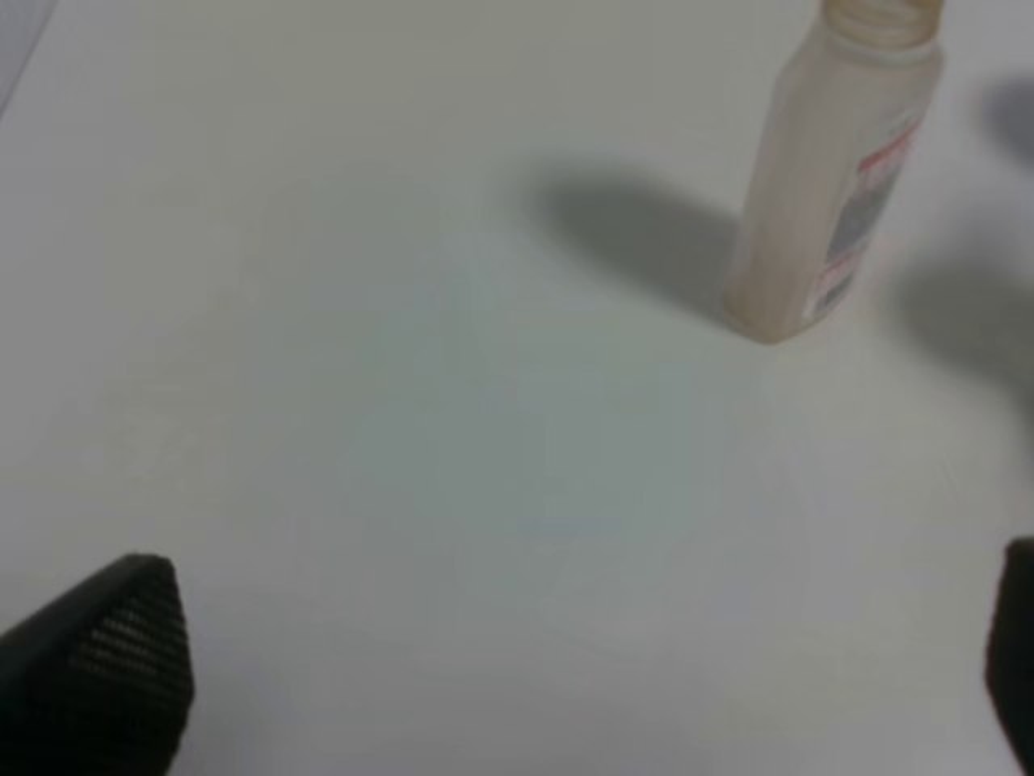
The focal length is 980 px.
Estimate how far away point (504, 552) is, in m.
0.349
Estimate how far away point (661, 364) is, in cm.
40.6
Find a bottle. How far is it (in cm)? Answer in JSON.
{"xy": [832, 180], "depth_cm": 34.3}
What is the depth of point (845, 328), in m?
0.420
